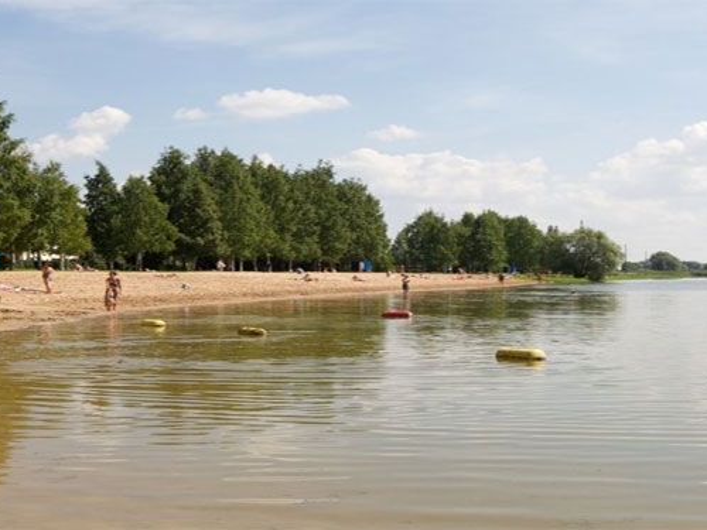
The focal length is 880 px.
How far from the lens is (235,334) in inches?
1405

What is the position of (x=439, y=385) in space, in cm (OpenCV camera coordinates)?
(199, 279, 2053)

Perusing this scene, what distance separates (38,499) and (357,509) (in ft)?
11.6

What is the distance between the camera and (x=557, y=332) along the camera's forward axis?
130ft

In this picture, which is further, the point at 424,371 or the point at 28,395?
the point at 424,371

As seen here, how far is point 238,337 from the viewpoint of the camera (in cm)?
3421

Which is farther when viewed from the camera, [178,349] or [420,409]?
[178,349]

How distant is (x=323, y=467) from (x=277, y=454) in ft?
3.28

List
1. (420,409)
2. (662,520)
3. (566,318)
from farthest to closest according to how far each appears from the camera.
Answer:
(566,318)
(420,409)
(662,520)

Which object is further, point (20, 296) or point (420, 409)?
point (20, 296)

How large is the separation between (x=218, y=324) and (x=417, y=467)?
3150 cm

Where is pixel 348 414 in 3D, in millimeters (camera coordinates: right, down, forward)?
(-87, 2681, 15812)

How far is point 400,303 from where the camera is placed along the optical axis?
7507cm

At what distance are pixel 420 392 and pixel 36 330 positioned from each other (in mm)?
22101

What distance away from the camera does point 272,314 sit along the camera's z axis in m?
52.8

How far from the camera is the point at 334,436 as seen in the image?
13.7 meters

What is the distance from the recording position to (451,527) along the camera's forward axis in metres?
8.81

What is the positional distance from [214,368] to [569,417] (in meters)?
10.5

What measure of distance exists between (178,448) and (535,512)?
5.46 meters

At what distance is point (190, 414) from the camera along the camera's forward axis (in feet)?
51.5

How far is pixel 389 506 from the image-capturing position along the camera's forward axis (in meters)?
9.63

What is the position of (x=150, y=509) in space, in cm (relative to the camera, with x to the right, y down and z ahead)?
(-215, 260, 938)

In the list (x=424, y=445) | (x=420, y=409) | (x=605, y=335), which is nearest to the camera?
(x=424, y=445)
